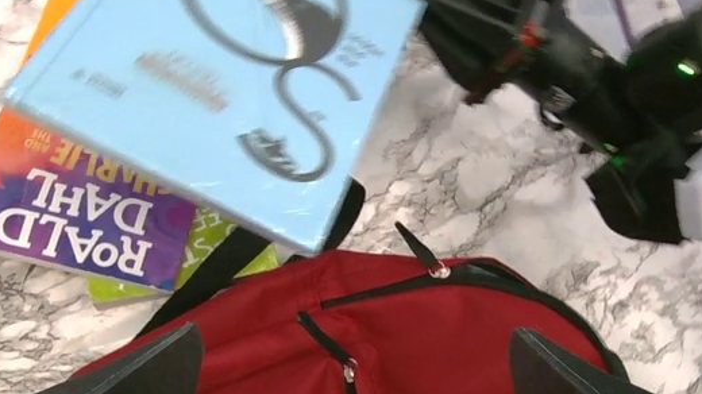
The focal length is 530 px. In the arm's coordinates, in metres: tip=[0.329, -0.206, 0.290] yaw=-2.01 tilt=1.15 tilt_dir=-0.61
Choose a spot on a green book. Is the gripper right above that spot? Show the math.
Green book: pixel (254, 263)
Where the gripper would land: (251, 376)
Gap right in the picture ≈ 0.002 m
Gap up in the picture ≈ 0.084 m
Picture right, in the arm's axes = (cos(yaw), sin(yaw)) = (cos(-2.01), sin(-2.01)) = (-0.425, -0.905)
Picture up, in the arm's axes = (-sin(yaw), cos(yaw)) = (0.905, -0.425)
Move = gap right × picture right + gap up × picture up = 0.002 × (-0.425, -0.905) + 0.084 × (0.905, -0.425) = (0.075, -0.038) m
Goal = tip + move = (0.329, -0.206) + (0.075, -0.038) = (0.404, -0.244) m
Distance to move = √(0.075² + (-0.038)²) = 0.084 m
Lined up (within 0.02 m)? 0.084 ≥ 0.02, so no
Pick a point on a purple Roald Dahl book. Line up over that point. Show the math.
Purple Roald Dahl book: pixel (70, 200)
Where the gripper would land: (251, 376)
Gap right in the picture ≈ -0.120 m
Gap up in the picture ≈ 0.109 m
Picture right, in the arm's axes = (cos(yaw), sin(yaw)) = (cos(-2.01), sin(-2.01)) = (-0.425, -0.905)
Picture up, in the arm's axes = (-sin(yaw), cos(yaw)) = (0.905, -0.425)
Move = gap right × picture right + gap up × picture up = -0.120 × (-0.425, -0.905) + 0.109 × (0.905, -0.425) = (0.150, 0.062) m
Goal = tip + move = (0.329, -0.206) + (0.150, 0.062) = (0.479, -0.144) m
Distance to move = √(0.150² + 0.062²) = 0.162 m
Lined up already (within 0.02 m)? 0.162 ≥ 0.02, so no
